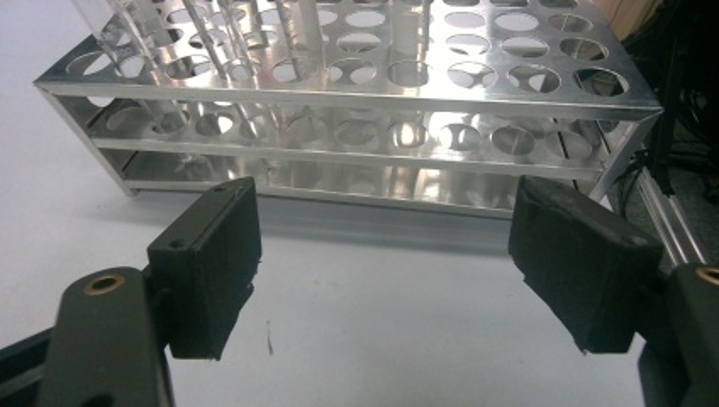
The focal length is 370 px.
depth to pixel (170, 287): 71 mm
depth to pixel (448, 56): 150 mm
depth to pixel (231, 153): 169 mm
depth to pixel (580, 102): 128 mm
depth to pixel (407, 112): 148 mm
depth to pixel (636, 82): 134 mm
